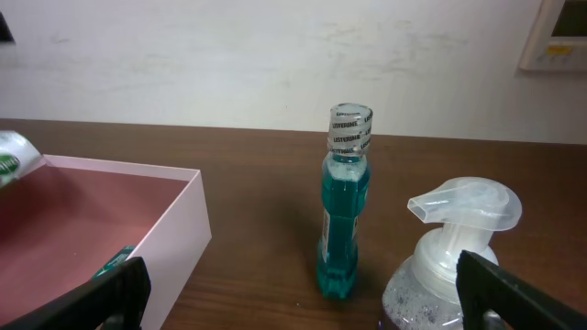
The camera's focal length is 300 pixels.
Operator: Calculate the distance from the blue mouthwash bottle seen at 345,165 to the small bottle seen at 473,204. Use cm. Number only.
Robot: 9.3
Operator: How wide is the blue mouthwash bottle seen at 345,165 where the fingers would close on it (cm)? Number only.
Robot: 3.2
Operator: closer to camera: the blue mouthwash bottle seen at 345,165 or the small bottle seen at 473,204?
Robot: small bottle
